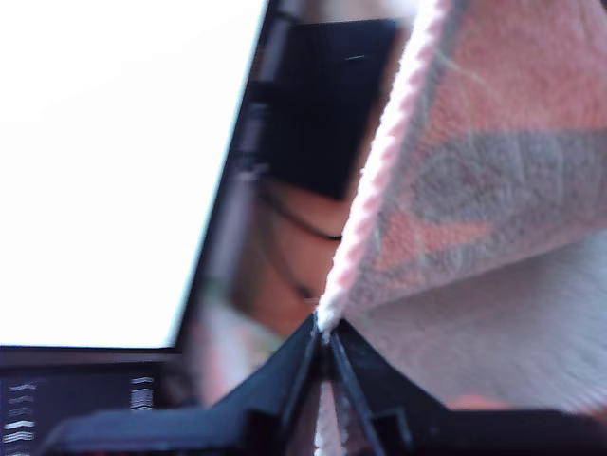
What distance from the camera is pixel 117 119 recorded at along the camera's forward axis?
1.022ft

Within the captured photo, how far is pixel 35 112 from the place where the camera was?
0.28m

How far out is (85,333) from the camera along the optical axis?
1.114ft

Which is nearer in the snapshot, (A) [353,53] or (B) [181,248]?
(B) [181,248]

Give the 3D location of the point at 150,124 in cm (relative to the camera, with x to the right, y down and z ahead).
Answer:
(-12.1, -8.2, 32.7)

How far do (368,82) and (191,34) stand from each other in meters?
0.17

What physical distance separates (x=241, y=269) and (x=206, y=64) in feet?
0.89

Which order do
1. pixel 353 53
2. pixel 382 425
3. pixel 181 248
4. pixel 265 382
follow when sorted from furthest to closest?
pixel 353 53 > pixel 181 248 > pixel 265 382 > pixel 382 425

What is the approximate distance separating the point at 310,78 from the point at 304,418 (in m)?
0.44

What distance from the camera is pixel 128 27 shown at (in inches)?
11.78

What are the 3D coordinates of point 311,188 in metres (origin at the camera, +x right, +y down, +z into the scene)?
(0.001, -0.048, 0.461)

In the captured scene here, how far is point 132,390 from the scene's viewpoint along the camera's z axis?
1.259ft

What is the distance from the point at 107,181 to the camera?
320mm

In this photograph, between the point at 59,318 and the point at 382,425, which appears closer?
the point at 382,425

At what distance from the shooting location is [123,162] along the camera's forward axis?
32.3 centimetres

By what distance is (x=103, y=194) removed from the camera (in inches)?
12.61

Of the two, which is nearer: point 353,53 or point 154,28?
point 154,28

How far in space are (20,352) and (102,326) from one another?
57 mm

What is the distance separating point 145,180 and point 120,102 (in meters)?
0.06

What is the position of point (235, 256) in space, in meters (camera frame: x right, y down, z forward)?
(-0.096, 0.031, 0.554)

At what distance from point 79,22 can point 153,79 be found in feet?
0.19

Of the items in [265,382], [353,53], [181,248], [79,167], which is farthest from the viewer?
[353,53]

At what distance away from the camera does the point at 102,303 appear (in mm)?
339
